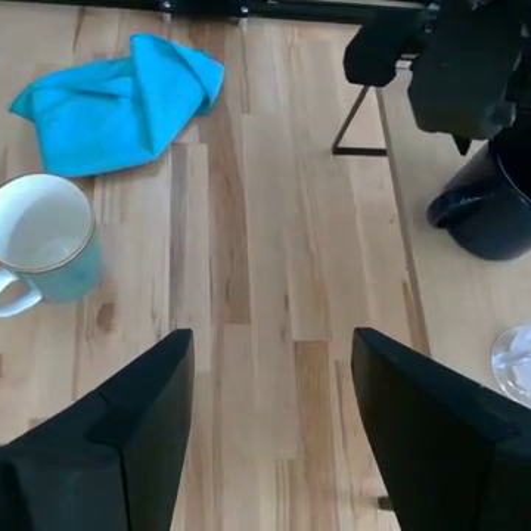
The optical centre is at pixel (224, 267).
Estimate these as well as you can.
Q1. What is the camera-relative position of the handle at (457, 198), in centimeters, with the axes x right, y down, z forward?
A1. [17.5, -5.2, 37.0]

